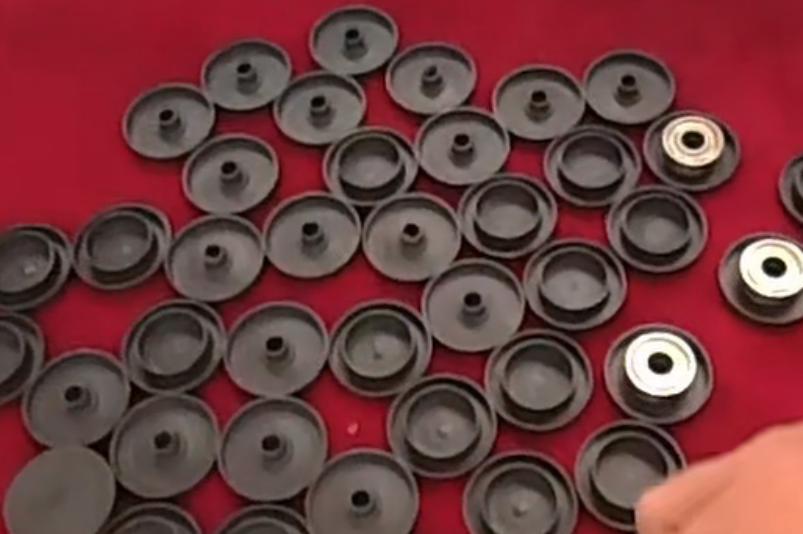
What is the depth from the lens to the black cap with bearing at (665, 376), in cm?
35.3
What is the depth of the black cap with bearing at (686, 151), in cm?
39.5
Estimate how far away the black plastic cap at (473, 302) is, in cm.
36.9
